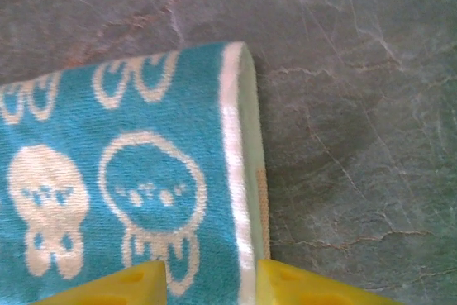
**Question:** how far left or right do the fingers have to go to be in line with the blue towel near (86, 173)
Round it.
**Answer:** 5 cm to the left or so.

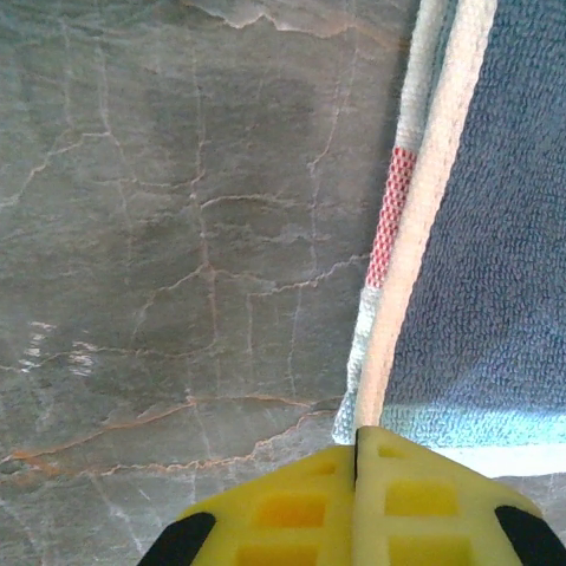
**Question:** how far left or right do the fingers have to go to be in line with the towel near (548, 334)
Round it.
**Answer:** 5 cm to the right or so.

